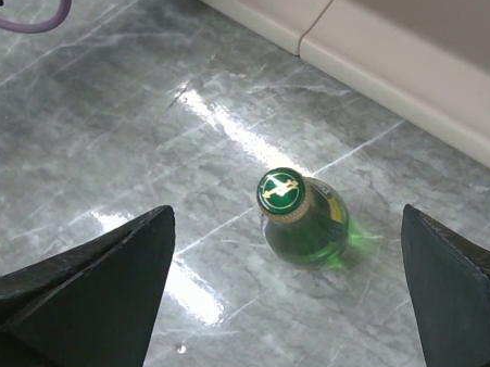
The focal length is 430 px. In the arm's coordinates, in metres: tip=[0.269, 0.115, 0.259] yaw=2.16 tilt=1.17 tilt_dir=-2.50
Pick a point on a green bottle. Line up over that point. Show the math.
Green bottle: pixel (305, 213)
Spot straight below the gripper: (323, 256)
Gap right in the image ≈ -0.003 m
Gap up in the image ≈ 0.017 m
Image right, in the arm's axes = (cos(yaw), sin(yaw)) = (cos(2.16), sin(2.16)) = (-0.556, 0.831)
Image up, in the arm's axes = (-sin(yaw), cos(yaw)) = (-0.831, -0.556)
Move = gap right · image right + gap up · image up = -0.003 · (-0.556, 0.831) + 0.017 · (-0.831, -0.556) = (-0.012, -0.012) m
Goal = tip + move = (0.269, 0.115) + (-0.012, -0.012) = (0.257, 0.103) m
Distance to move = √((-0.012)² + (-0.012)²) = 0.017 m
Lined up before the move (within 0.02 m)? 0.017 < 0.02, so yes
